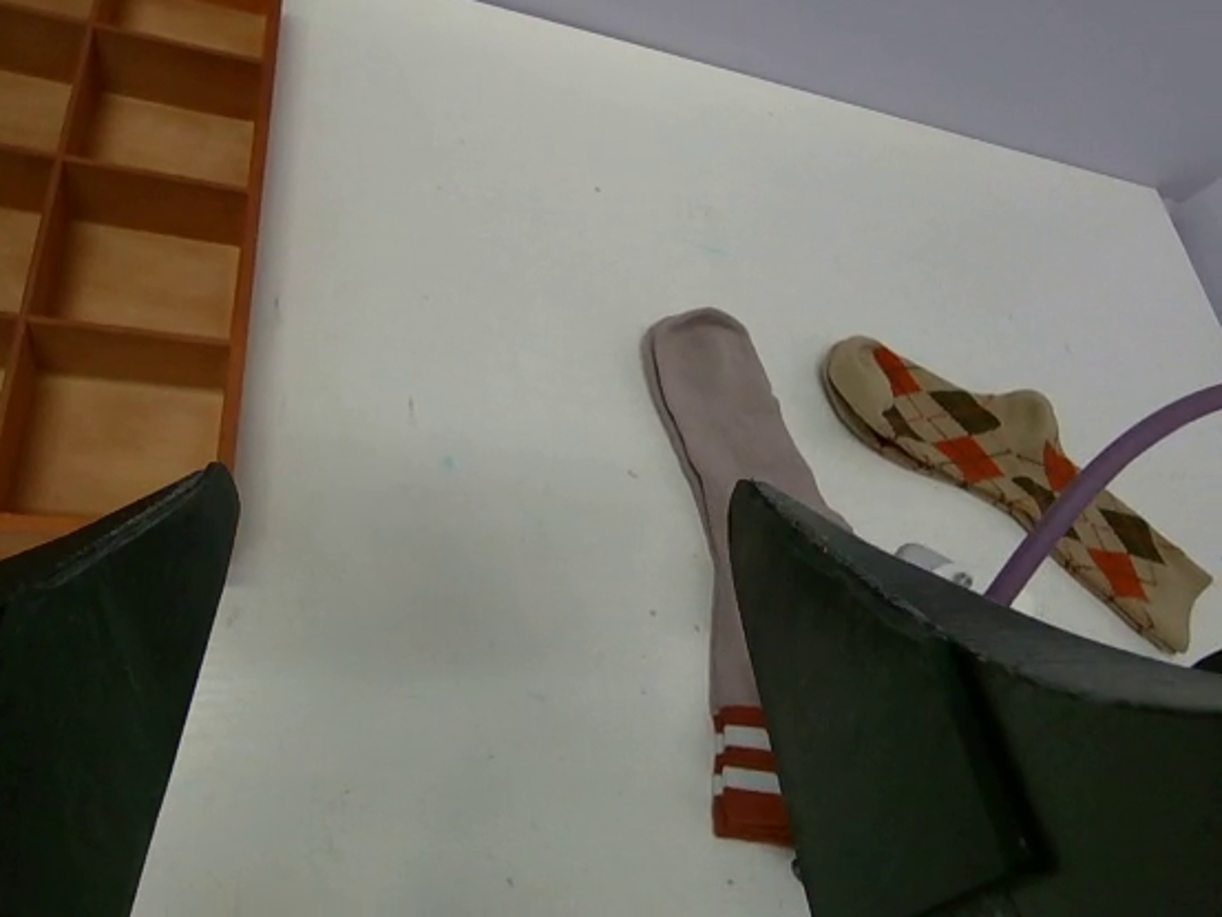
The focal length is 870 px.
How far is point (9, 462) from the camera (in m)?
0.350
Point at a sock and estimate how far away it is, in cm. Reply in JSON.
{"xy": [991, 443], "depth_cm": 57.1}
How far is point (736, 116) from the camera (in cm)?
63.7
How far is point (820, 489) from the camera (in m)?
0.516
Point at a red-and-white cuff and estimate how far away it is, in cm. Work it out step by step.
Location: (750, 812)
Endpoints: (751, 708), (751, 840)
Apparent size = 840 − 708 = 132 px
Physical size ≈ 6.0 cm
Depth = focal length × physical size ÷ apparent size = 870 × 6.0 ÷ 132 = 39.5 cm
